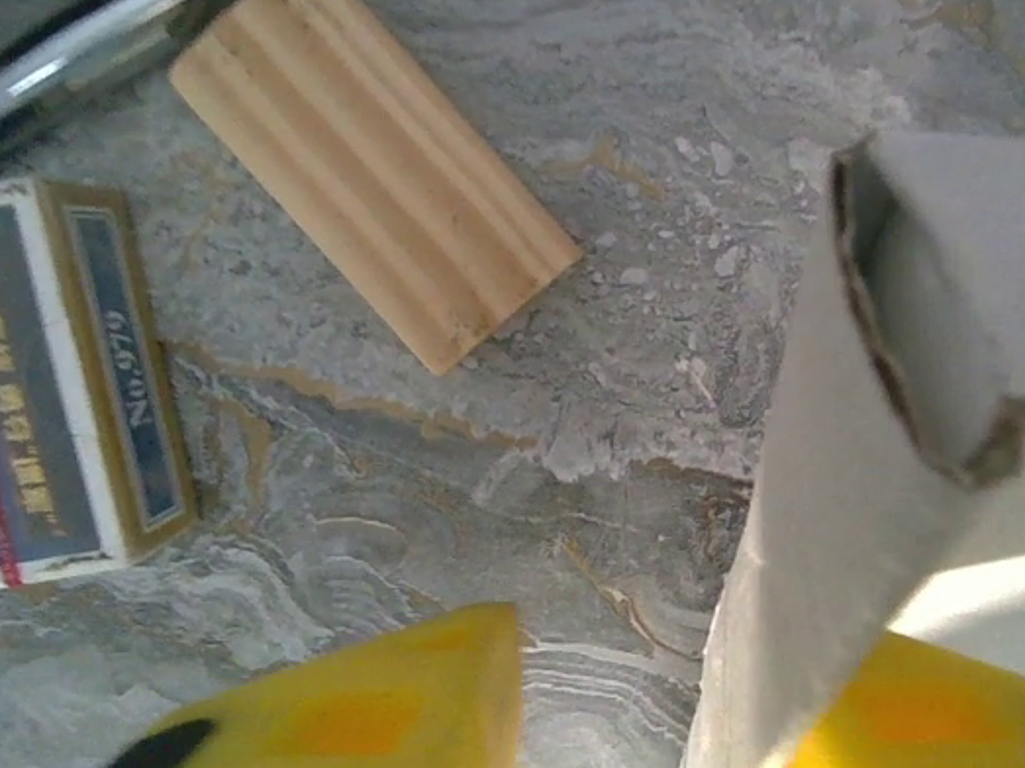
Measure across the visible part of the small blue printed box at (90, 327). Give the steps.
Real span ~ 6.0 cm
Edge pixels: (90, 187), (90, 575)
Span in pixels = 575 - 187 = 388 px
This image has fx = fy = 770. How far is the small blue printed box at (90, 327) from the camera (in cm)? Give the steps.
Depth = focal length * real span / span in pixels = 770 * 6.0 / 388 = 11.9 cm
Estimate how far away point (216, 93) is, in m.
0.111
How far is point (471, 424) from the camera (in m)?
0.133
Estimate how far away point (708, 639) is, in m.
0.138
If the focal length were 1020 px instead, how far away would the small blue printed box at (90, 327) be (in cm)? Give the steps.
Depth = focal length * real span / span in pixels = 1020 * 6.0 / 388 = 15.8 cm
